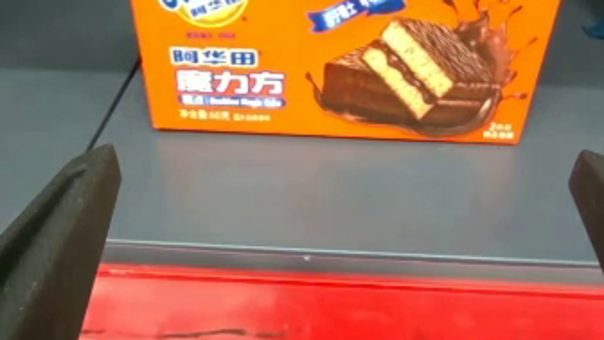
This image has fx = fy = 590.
### Say how far the spot at (144, 267) is from the spot at (78, 261).
A: 0.209 meters B: 0.122 meters
B

### What distance is the spot at (358, 218) from the camera at?
A: 0.147 meters B: 0.230 meters
B

### How far into the scene is the spot at (480, 146), counting from the camera?
A: 0.268 meters B: 0.185 meters
A

### How far back from the lens is the spot at (326, 112)?
A: 0.461 meters B: 0.261 meters C: 0.147 meters
B

